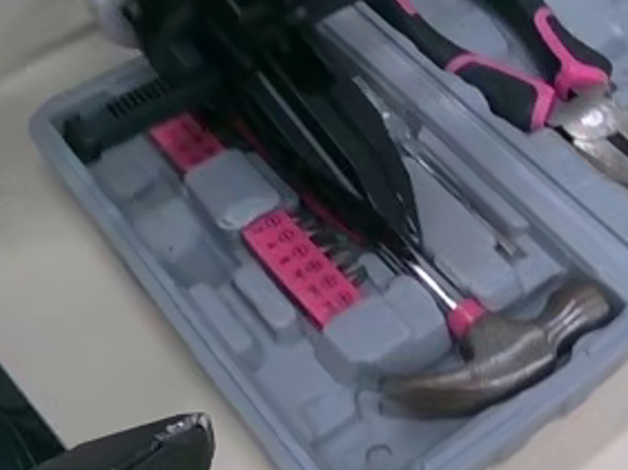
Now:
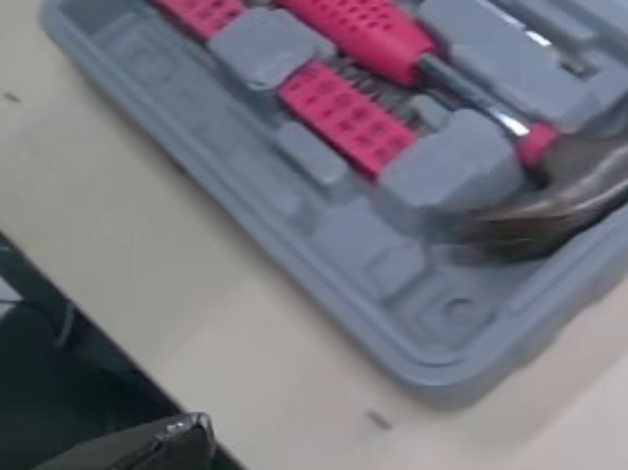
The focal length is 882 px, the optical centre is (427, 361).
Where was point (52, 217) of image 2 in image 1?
[16, 313]
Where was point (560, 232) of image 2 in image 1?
[475, 401]
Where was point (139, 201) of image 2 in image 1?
[100, 310]
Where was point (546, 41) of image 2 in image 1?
[485, 222]
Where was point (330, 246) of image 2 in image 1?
[272, 383]
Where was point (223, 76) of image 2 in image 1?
[195, 207]
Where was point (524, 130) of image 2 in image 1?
[456, 304]
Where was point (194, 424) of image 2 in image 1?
on the gripper
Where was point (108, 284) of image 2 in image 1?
[61, 386]
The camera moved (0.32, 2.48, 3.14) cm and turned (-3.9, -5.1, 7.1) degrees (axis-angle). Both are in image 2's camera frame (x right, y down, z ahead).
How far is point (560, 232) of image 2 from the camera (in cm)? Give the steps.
In image 1: (475, 401)
Lens distortion: small
With the camera's turn undone = (475, 401) rotated by (3.9, 5.1, -7.1) degrees = (555, 330)
Disparity in y = 330 - 232 = 98 px
Pixels from centre = 330 - 361 = -31 px
Depth = (focal length * move down - pixels from centre * move ahead) / disparity = (882 * 2.48 - (-31) * 3.14) / 98 = (2187.36 - (-97.34)) / 98 = 2284.7 / 98 = 23.3 cm
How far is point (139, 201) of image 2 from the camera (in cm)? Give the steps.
In image 1: (100, 310)
Lens distortion: small
With the camera's turn undone = (100, 310) rotated by (3.9, 5.1, -7.1) degrees = (178, 287)
Disparity in y = 287 - 201 = 86 px
Pixels from centre = 287 - 361 = -74 px
Depth = (focal length * move down - pixels from centre * move ahead) / disparity = (882 * 2.48 - (-74) * 3.14) / 86 = (2187.36 - (-232.36)) / 86 = 2419.72 / 86 = 28.1 cm
